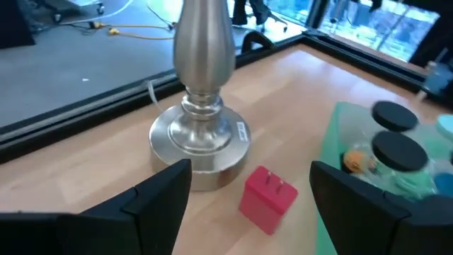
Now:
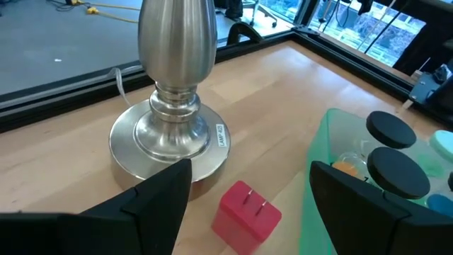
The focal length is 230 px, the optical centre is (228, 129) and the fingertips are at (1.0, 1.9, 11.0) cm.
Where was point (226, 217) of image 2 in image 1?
[252, 195]
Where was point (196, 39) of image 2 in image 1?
[218, 48]
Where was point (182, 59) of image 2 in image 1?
[207, 66]
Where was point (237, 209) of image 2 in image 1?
[260, 188]
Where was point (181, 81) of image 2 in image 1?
[207, 85]
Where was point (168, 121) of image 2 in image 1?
[197, 119]
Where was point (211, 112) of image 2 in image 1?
[233, 112]
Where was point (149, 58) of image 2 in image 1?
[182, 67]
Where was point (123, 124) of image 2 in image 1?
[160, 125]
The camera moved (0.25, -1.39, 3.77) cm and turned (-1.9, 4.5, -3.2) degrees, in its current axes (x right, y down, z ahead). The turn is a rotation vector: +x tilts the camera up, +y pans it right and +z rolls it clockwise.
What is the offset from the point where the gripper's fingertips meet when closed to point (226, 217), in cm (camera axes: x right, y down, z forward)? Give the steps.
In image 1: (252, 195)
Lens distortion: small
With the camera's turn undone = (252, 195) rotated by (1.9, -4.5, 3.2) degrees = (230, 187)
Shift in y = 187 − 217 = -30 px
Pixels from centre = 187 − 129 = 58 px
Depth = (focal length × move down − pixels from centre × move ahead) / shift = (230 × (-1.39) − 58 × 3.77) / (-30) = (-319.7 − 218.66) / (-30) = -538.36 / (-30) = 17.9 cm
Right of the camera = (x − centre x) × depth / focal length = (226 − 228) × 17.9 / 230 = -0.2 cm
Down from the camera = (y − centre y) × depth / focal length = (217 − 129) × 17.9 / 230 = 6.8 cm
From the fingertips = (right, down, depth) − fingertips = (-0.2, 6.8, 17.9) − (1.0, 1.9, 11.0) = (-1.2, 4.9, 6.9) cm
Between the fingers? no
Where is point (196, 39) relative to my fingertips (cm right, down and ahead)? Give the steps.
In image 1: (218, 48)
Lens distortion: small
With the camera's turn undone = (218, 48) rotated by (1.9, -4.5, 3.2) degrees = (204, 38)
Shift in x = 204 − 196 = 8 px, too small to triangulate
Estimated depth ≈ 15.6 cm
Right of the camera = (x − centre x) × depth / focal length = (196 − 228) × 15.6 / 230 = -2.2 cm
Down from the camera = (y − centre y) × depth / focal length = (39 − 129) × 15.6 / 230 = -6.1 cm
From the fingertips = (right, down, depth) − fingertips = (-2.2, -6.1, 15.6) − (1.0, 1.9, 11.0) = (-3.2, -8.0, 4.6) cm
Between the fingers? no
